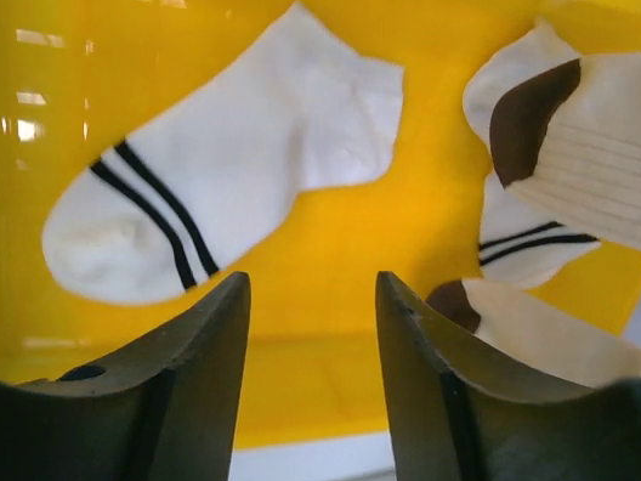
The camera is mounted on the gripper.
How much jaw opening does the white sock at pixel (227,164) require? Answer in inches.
3.2 inches
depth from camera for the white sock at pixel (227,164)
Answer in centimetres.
23.3 centimetres
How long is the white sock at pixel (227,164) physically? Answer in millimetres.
186 millimetres
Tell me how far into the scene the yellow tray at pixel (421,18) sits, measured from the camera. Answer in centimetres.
23.6 centimetres
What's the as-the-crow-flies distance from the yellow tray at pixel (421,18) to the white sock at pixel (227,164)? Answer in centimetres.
12.1 centimetres
